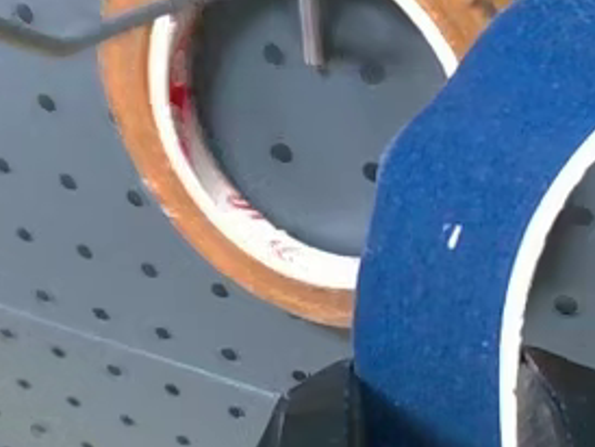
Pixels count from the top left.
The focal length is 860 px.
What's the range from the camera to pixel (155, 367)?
The range from the camera to pixel (155, 367) is 281 mm.
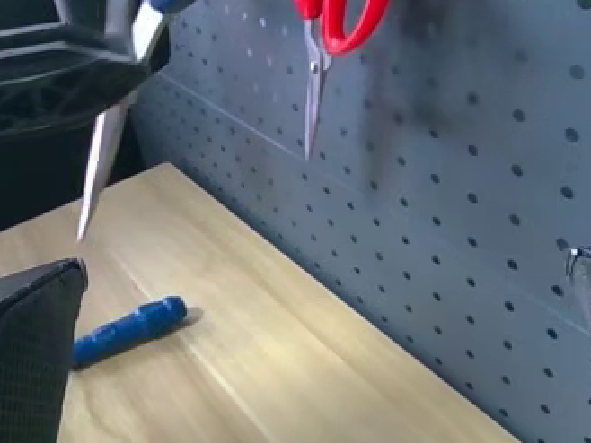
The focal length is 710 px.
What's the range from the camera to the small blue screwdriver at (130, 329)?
The range from the camera to the small blue screwdriver at (130, 329) is 464 mm.
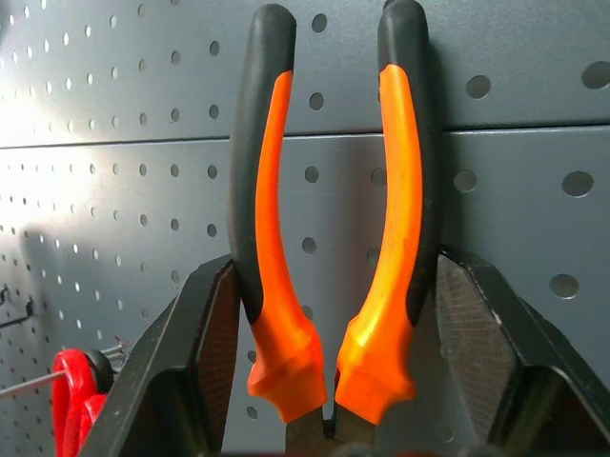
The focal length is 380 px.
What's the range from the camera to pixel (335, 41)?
The range from the camera to pixel (335, 41) is 119 mm.
